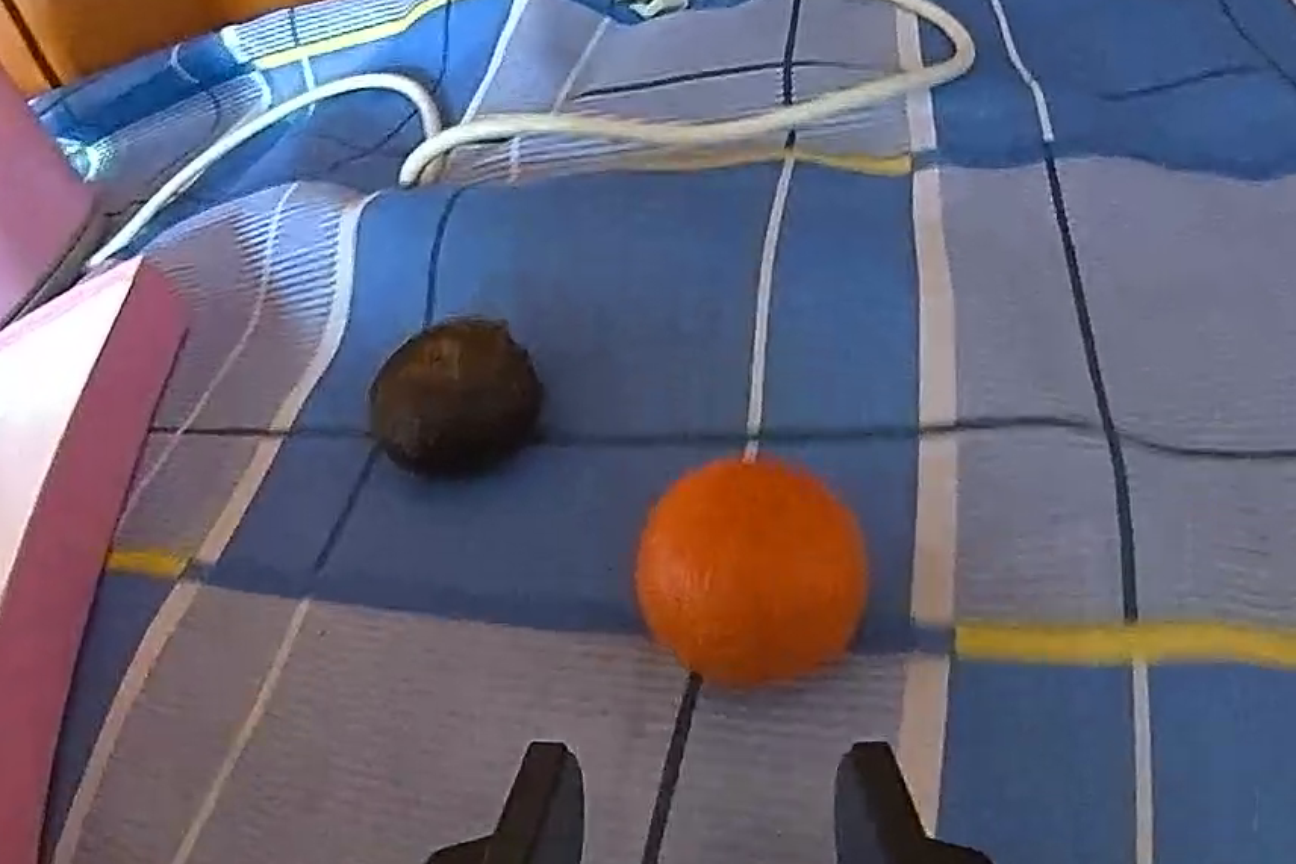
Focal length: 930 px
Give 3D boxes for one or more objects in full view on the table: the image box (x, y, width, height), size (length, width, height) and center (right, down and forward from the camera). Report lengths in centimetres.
1. orange fruit: [636, 457, 232, 228]; [3.7, 3.0, 2.8]; [1.8, 2.6, 15.2] cm

